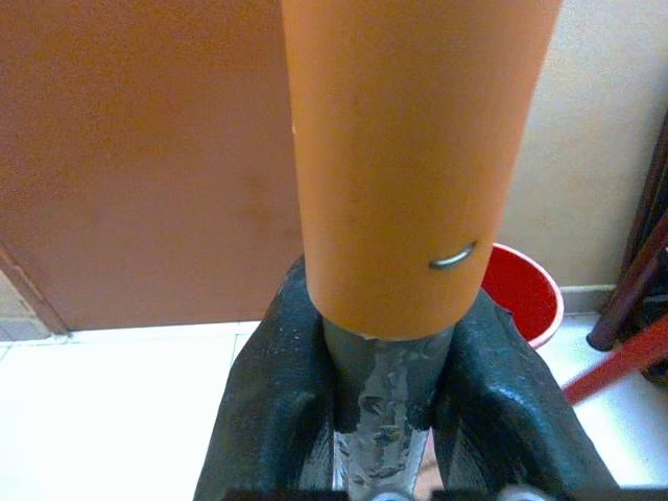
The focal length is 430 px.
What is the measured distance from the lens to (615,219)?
85.0 cm

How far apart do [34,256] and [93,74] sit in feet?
1.46

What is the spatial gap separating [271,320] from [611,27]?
0.76 m

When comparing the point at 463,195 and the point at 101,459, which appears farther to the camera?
the point at 101,459

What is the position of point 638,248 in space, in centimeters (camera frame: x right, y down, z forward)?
(59.7, -0.4, 83.7)

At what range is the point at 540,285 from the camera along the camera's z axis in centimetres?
74.5

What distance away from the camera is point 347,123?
5.2 centimetres

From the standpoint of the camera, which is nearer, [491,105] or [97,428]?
[491,105]

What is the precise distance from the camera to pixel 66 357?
3.198 ft

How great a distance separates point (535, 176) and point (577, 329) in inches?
16.19

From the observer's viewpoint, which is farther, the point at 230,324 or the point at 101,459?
the point at 230,324

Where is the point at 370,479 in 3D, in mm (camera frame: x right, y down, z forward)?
(7, 48, 88)

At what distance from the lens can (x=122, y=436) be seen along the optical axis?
2.703 feet

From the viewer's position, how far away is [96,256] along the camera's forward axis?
2.880 ft

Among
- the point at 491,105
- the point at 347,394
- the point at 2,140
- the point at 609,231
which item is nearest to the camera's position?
the point at 491,105

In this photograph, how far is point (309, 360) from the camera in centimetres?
6.3

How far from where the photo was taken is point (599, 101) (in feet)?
2.25

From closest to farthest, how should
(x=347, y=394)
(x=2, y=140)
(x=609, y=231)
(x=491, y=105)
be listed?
(x=491, y=105) → (x=347, y=394) → (x=2, y=140) → (x=609, y=231)

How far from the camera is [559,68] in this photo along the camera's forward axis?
2.127 feet

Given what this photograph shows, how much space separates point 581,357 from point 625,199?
1.131ft

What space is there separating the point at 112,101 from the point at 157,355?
559mm

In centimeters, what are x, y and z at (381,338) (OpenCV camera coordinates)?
(0.6, 1.2, 5.8)

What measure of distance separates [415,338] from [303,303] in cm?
2.1
